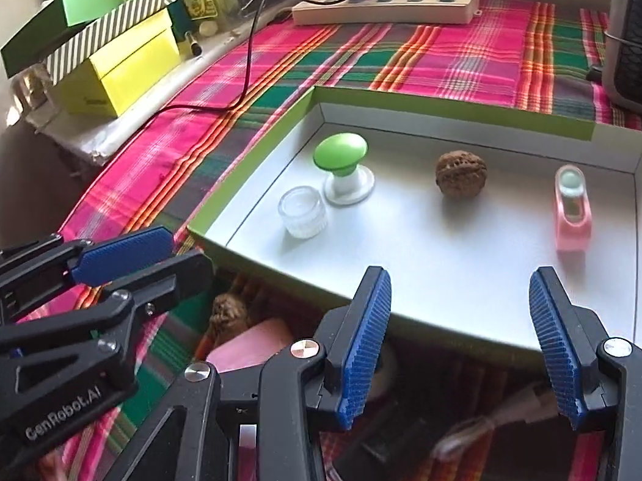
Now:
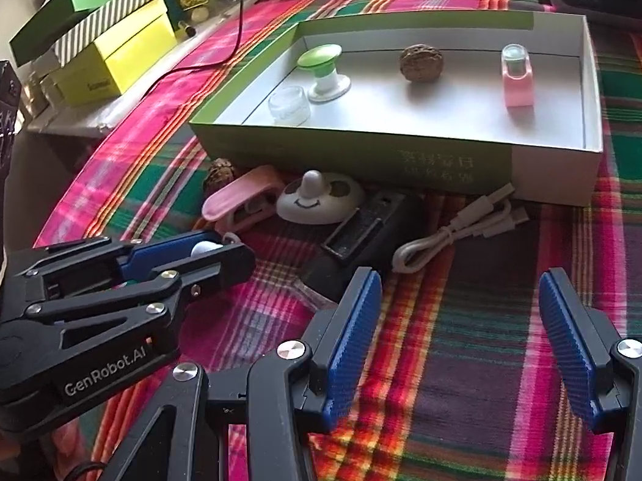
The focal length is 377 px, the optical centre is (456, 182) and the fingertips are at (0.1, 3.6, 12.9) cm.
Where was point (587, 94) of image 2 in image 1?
out of view
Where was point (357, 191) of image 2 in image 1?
[390, 364]
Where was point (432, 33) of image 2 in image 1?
[474, 128]
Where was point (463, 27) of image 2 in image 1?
[511, 127]
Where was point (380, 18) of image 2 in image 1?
[413, 98]
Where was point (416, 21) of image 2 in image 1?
[457, 110]
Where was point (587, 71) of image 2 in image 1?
out of view
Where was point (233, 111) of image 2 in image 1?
[237, 203]
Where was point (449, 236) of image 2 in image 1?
[489, 425]
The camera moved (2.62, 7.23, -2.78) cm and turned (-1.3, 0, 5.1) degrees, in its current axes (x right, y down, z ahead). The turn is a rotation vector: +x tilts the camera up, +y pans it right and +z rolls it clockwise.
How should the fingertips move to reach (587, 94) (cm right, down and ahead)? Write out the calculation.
In image 1: out of view, so can't triangulate
Estimated depth ≈ 20.5 cm
Right of the camera ≈ 7.6 cm
Down from the camera ≈ -5.1 cm
From the fingertips = (right, down, depth) - fingertips = (7.6, -5.1, 20.5) - (0.1, 3.6, 12.9) = (7.5, -8.7, 7.6) cm
Between the fingers? no
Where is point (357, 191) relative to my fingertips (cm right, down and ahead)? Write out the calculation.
In image 1: (390, 364)
Lens distortion: too large to triangulate
Estimated depth ≈ 17.5 cm
Right of the camera = (x - centre x) · depth / focal length = (357 - 456) · 17.5 / 377 = -4.6 cm
Down from the camera = (y - centre y) · depth / focal length = (191 - 182) · 17.5 / 377 = 0.4 cm
From the fingertips = (right, down, depth) - fingertips = (-4.6, 0.4, 17.5) - (0.1, 3.6, 12.9) = (-4.7, -3.2, 4.6) cm
Between the fingers? no
